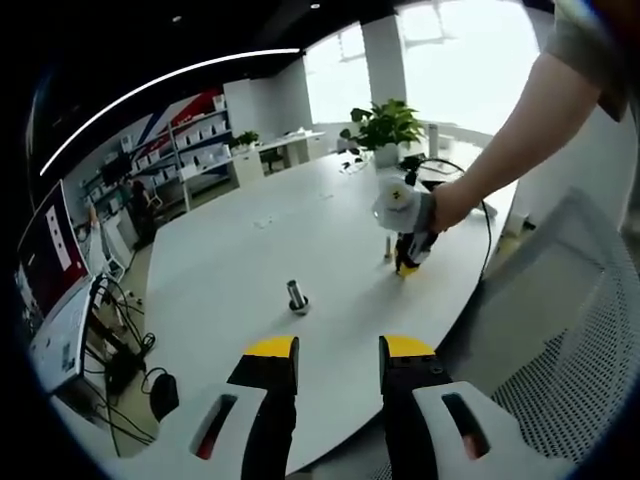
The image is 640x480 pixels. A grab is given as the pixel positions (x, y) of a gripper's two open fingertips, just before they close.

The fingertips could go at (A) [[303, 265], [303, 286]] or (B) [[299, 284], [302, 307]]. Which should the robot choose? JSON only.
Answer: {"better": "B", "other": "misses"}

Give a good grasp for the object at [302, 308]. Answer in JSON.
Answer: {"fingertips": [[282, 304], [311, 289]]}

